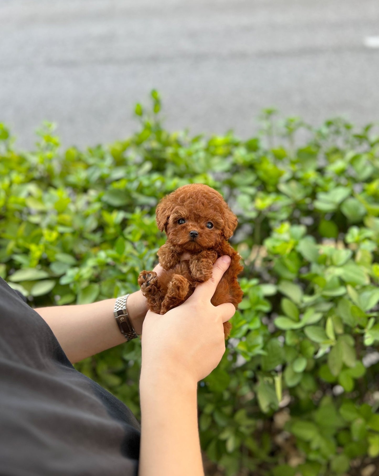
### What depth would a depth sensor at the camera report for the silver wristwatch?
Estimated at 76.1 centimeters.

